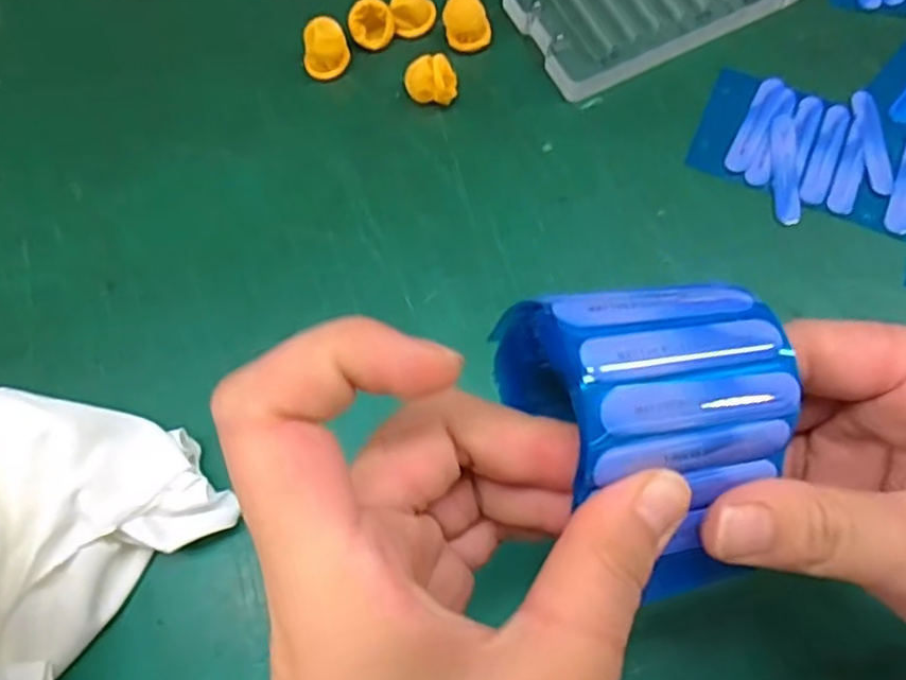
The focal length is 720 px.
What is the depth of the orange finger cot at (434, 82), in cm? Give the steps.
Opposite edges: (403, 79), (457, 79)
True size ≈ 2.3 cm
Size in the image = 457 - 403 = 54 px
Distance from the camera = focal length × true size / size in the image = 720 × 2.3 / 54 = 30.7 cm
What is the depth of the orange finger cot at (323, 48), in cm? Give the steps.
Opposite edges: (324, 15), (324, 82)
True size ≈ 2.9 cm
Size in the image = 82 - 15 = 67 px
Distance from the camera = focal length × true size / size in the image = 720 × 2.9 / 67 = 31.2 cm
